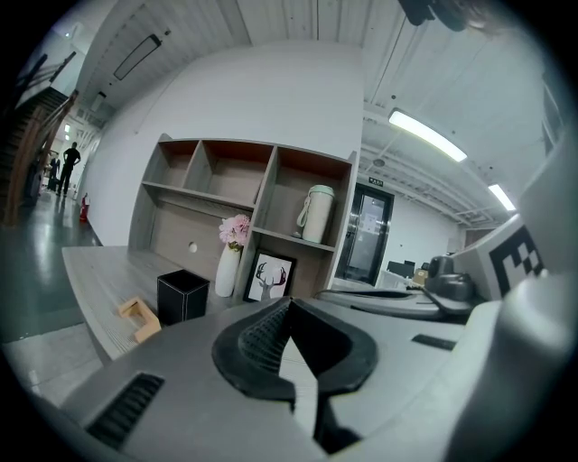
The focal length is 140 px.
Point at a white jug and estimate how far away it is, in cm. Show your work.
Pixel: (313, 217)
Endpoints: (303, 209), (328, 216)
Size in pixels = sqrt((328 - 303)^2 + (216 - 209)^2) = 26 px
Real size: about 8.6 cm
Depth = focal length * real size / size in pixels = 140 * 8.6 / 26 = 46.3 cm
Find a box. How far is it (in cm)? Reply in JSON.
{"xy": [175, 288], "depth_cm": 21.6}
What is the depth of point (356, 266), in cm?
302.7
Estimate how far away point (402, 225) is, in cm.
284.1
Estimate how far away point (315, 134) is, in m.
0.53
